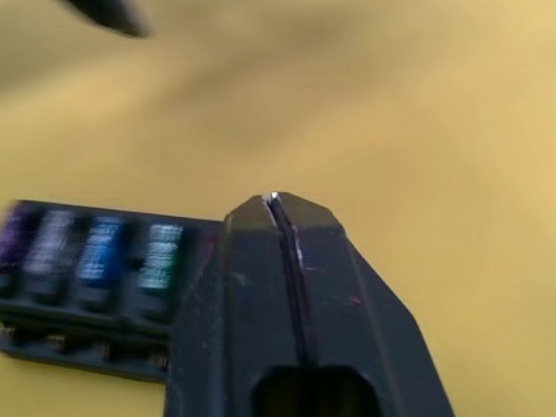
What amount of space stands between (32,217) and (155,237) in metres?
0.042

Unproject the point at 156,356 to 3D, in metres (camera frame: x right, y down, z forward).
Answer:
(-0.035, 0.043, 0.149)

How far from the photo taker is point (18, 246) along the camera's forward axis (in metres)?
0.151

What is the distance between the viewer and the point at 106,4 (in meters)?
0.146

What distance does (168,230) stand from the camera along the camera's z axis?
0.504 feet

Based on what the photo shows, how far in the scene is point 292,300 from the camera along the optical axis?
2.56 inches

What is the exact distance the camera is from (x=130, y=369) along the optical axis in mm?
148

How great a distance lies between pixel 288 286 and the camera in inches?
2.63

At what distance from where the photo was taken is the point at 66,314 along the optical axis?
0.142m

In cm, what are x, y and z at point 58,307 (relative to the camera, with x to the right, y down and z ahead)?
(-6.3, 2.8, 14.3)

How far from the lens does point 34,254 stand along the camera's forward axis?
0.489 feet

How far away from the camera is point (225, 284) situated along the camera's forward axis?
6.6 cm

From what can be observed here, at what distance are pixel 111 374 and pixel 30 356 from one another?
0.026 meters

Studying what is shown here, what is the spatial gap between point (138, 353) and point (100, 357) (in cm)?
1.1

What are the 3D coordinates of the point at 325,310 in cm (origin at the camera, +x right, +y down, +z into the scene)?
(0.6, 1.2, 6.5)
